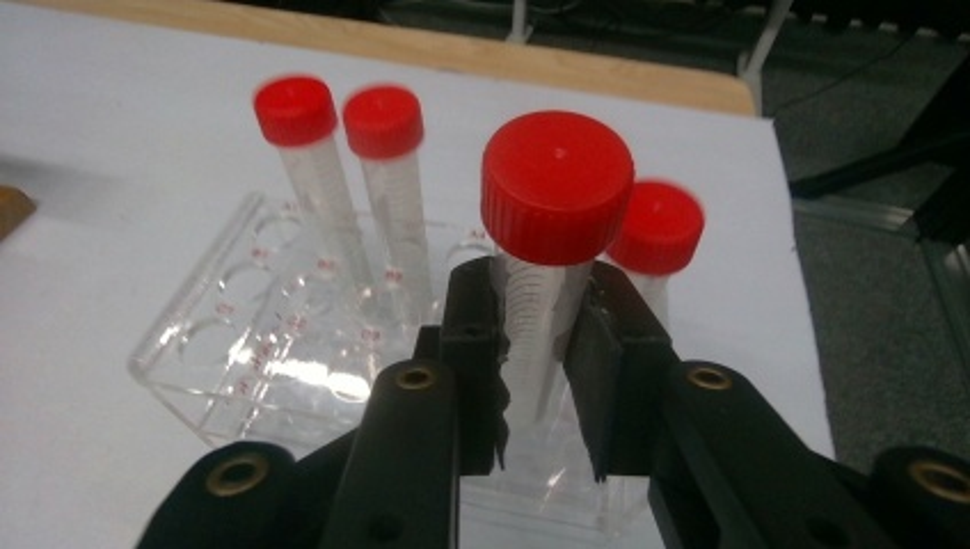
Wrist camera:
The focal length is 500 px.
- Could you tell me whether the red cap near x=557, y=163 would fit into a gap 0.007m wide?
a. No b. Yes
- a.
